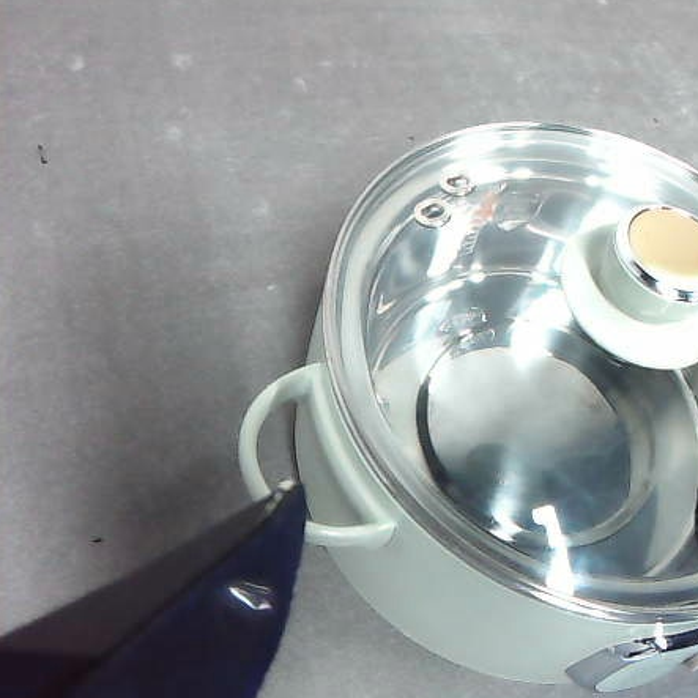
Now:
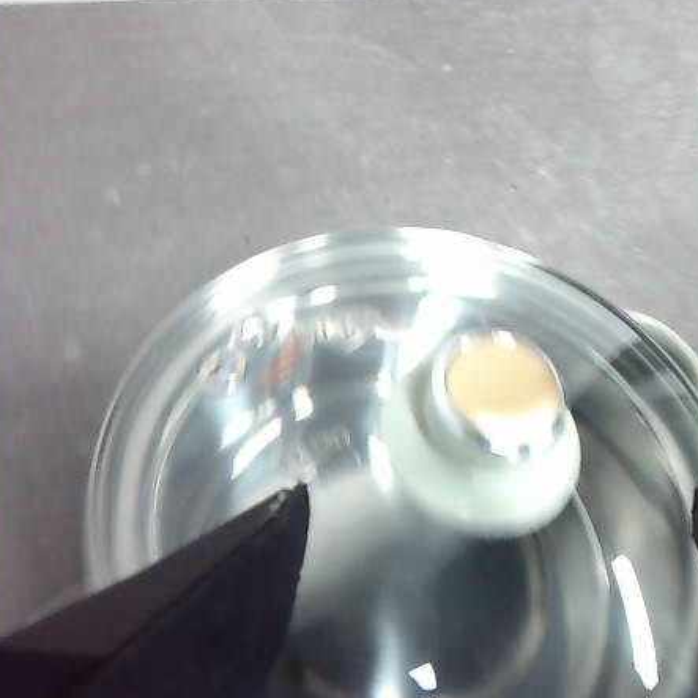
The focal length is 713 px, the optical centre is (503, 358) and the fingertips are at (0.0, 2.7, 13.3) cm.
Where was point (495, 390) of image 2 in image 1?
[668, 250]
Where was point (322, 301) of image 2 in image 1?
[519, 176]
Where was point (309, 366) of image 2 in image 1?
[491, 237]
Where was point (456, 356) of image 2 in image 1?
[640, 215]
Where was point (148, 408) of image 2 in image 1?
[372, 232]
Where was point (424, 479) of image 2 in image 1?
[592, 315]
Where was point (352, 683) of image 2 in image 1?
[481, 503]
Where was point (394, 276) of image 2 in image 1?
[576, 168]
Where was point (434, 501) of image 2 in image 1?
[598, 334]
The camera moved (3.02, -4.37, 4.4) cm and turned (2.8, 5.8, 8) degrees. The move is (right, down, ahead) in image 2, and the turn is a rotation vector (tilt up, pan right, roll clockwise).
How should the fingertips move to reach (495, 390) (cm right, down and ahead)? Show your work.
In image 1: (668, 250)
Lens distortion: small
Corrected for the turn = (668, 250) rotated by (-2.8, -5.8, -8) degrees = (579, 270)
Shift in y = 270 - 390 = -120 px
Pixels from centre = 270 - 358 = -88 px
Depth = (focal length * move down - pixels from centre * move ahead) / shift = (713 * (-4.37) - (-88) * 4.4) / (-120) = (-3115.81 - (-387.2)) / (-120) = -2728.61 / (-120) = 22.7 cm
Right of the camera = (x - centre x) * depth / focal length = (495 - 503) * 22.7 / 713 = -0.3 cm
Down from the camera = (y - centre y) * depth / focal length = (390 - 358) * 22.7 / 713 = 1.0 cm
From the fingertips = (right, down, depth) - fingertips = (-0.3, 1.0, 22.7) - (0.0, 2.7, 13.3) = (-0.3, -1.7, 9.4) cm
Is that point where the fingertips would close? no
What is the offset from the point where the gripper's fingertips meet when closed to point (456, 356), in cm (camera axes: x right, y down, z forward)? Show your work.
In image 1: (640, 215)
Lens distortion: small
Corrected for the turn = (640, 215) rotated by (-2.8, -5.8, -8) degrees = (547, 240)
Shift in y = 240 - 356 = -116 px
Pixels from centre = 240 - 358 = -118 px
Depth = (focal length * move down - pixels from centre * move ahead) / shift = (713 * (-4.37) - (-118) * 4.4) / (-116) = (-3115.81 - (-519.2)) / (-116) = -2596.61 / (-116) = 22.4 cm
Right of the camera = (x - centre x) * depth / focal length = (456 - 503) * 22.4 / 713 = -1.5 cm
Down from the camera = (y - centre y) * depth / focal length = (356 - 358) * 22.4 / 713 = -0.1 cm
From the fingertips = (right, down, depth) - fingertips = (-1.5, -0.1, 22.4) - (0.0, 2.7, 13.3) = (-1.5, -2.8, 9.1) cm
Is that point where the fingertips would close? no
